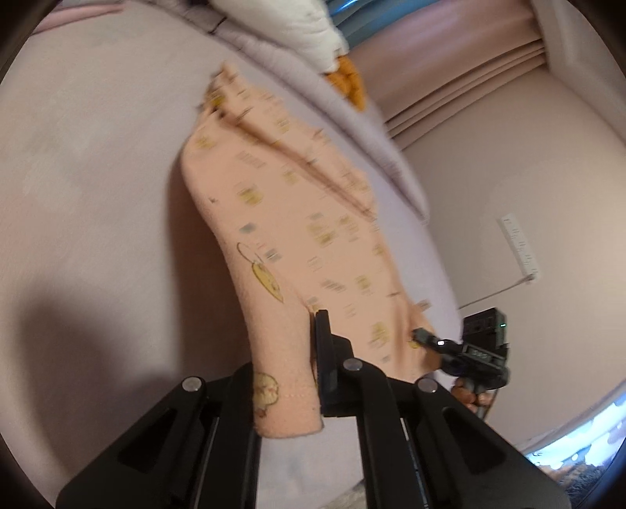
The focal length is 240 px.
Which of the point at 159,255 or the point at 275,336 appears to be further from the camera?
the point at 159,255

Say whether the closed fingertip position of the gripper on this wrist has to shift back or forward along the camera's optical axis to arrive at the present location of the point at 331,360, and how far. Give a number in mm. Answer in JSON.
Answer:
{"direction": "back", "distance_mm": 46}

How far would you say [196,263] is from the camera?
0.477 feet

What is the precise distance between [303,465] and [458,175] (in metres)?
1.60

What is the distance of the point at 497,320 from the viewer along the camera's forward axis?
0.23 m

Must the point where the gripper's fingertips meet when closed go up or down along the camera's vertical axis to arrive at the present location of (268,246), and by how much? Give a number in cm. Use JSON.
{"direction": "up", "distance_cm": 4.3}

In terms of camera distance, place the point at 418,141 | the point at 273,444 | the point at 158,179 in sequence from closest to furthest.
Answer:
the point at 273,444 < the point at 158,179 < the point at 418,141

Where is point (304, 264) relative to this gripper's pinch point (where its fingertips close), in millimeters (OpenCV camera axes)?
(-8, -29, 71)

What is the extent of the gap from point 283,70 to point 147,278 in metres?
0.55

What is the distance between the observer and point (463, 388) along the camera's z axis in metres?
0.22

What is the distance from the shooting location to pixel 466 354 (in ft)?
0.68

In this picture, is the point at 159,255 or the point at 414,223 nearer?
the point at 159,255

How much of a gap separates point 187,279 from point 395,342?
0.22 meters

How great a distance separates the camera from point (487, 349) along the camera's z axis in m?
0.23

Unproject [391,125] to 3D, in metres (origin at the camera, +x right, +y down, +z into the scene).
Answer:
(0.488, -0.834, 1.304)

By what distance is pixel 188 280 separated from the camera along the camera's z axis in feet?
0.44

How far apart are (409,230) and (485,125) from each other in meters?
1.24

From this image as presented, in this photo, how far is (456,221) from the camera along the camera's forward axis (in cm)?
126.3

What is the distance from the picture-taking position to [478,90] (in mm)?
974

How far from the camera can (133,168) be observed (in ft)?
0.42

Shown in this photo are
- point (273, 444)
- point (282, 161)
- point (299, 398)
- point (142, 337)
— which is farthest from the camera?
point (282, 161)

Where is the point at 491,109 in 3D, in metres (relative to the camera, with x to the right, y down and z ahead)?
(1.205, -1.007, 1.061)

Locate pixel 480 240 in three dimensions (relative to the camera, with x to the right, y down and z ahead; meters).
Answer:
(0.970, -0.098, 1.163)

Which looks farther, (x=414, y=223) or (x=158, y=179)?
(x=414, y=223)

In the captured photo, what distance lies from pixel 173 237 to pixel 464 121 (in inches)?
70.34

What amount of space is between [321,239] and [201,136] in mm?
154

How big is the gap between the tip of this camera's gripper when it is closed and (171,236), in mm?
105
